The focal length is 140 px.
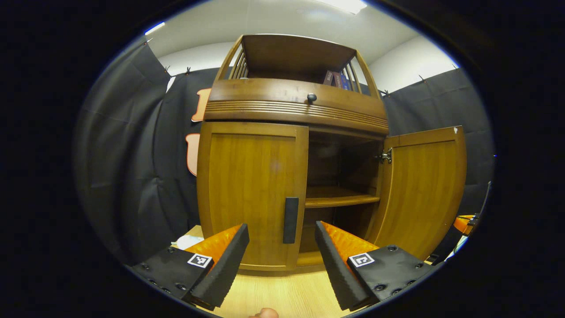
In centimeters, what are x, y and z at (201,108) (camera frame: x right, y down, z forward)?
(-54.3, -40.8, 79.3)

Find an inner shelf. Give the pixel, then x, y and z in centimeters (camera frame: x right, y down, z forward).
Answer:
(340, 197), at (19.4, 13.6, 41.9)

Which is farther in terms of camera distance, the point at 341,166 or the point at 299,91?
the point at 341,166

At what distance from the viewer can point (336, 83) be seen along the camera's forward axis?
54.7 centimetres

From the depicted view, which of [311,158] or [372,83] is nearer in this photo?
[372,83]

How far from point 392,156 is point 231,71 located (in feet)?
2.250

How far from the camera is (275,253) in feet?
1.079

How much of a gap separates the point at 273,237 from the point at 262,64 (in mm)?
933

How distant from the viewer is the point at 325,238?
0.105 meters

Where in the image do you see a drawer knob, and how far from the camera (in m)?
[311,97], 0.334 m

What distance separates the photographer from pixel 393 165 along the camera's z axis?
330 millimetres

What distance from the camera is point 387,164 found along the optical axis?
1.168 feet

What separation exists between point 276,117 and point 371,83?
0.434m

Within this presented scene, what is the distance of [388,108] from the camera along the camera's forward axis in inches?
41.32

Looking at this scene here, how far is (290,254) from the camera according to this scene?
33.2 cm

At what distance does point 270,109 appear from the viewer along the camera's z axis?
343mm

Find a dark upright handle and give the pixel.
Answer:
(290,220)

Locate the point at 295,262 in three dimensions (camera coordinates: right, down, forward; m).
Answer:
(0.048, 0.357, 0.332)

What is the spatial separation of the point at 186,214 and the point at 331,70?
1.460m

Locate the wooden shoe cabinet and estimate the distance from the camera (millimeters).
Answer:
(291, 106), 348 millimeters

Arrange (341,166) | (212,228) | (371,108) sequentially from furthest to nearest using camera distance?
(341,166)
(371,108)
(212,228)
